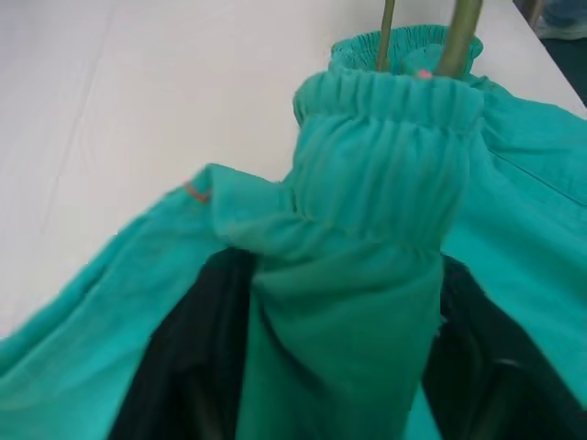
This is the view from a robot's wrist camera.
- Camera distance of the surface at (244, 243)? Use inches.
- 3.0 in
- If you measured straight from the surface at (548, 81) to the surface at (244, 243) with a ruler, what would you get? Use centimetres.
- 22.5 cm
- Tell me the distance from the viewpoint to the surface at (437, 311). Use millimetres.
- 66 mm
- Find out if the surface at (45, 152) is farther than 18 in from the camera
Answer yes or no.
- no
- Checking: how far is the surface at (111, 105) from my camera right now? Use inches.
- 13.1 in
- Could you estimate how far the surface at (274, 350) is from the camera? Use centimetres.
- 7.4 cm
